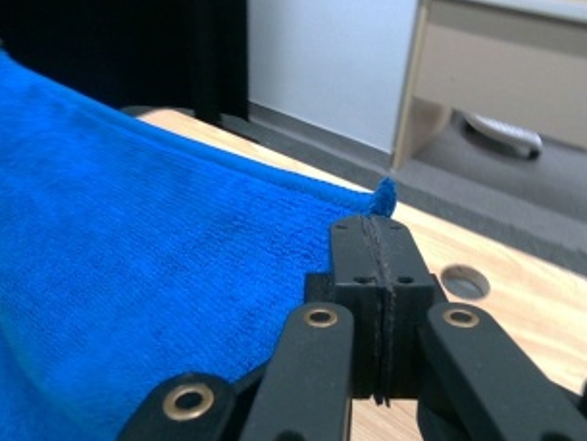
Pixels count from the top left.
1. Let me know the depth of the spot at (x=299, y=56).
167.7 centimeters
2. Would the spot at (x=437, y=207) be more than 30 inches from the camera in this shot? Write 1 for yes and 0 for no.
1
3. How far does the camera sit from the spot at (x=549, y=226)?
140.4 centimeters
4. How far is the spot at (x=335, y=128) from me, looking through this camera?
175.6 centimeters
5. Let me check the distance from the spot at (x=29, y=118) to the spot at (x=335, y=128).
160.7 centimeters
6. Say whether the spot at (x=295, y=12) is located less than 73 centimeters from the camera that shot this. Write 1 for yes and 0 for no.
0
